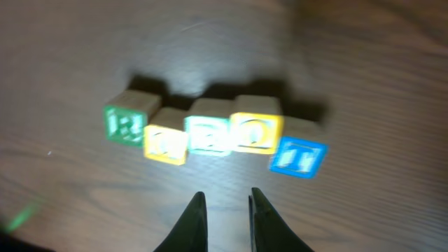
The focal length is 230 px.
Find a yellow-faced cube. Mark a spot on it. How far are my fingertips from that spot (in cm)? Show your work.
Where the fingertips would meet: pixel (221, 208), depth ≈ 9.5 cm
Yellow-faced cube: pixel (165, 135), depth ≈ 15.9 cm
Forward = object depth - fingertip depth = 15.9 - 9.5 = 6.4 cm
Right of the fingertips ≈ -3.9 cm
Down from the fingertips ≈ -2.8 cm
Distance = √(forward² + right² + down²) = √(6.4² + (-3.9)² + (-2.8)²) = 8.0 cm
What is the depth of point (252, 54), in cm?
15.4
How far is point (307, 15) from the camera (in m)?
0.14
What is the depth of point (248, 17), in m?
0.14
